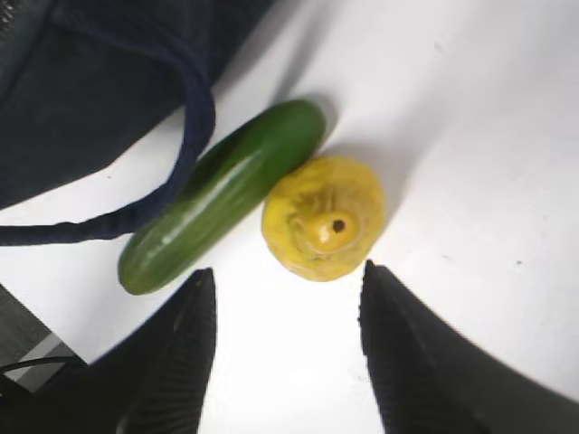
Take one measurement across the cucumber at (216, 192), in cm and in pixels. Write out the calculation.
Real size ≈ 16.8 cm
Edges: (120, 281), (312, 105)
Size in the image = √((312 − 120)² + (281 − 105)²) = 260 px
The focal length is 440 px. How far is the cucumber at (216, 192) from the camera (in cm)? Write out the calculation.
Depth = focal length × real size ÷ size in the image = 440 × 16.8 ÷ 260 = 28.4 cm
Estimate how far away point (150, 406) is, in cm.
6.9
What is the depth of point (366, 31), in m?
0.271
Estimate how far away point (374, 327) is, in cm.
10.5
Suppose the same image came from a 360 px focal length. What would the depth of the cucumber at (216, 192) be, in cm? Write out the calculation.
Depth = focal length × real size ÷ size in the image = 360 × 16.8 ÷ 260 = 23.3 cm
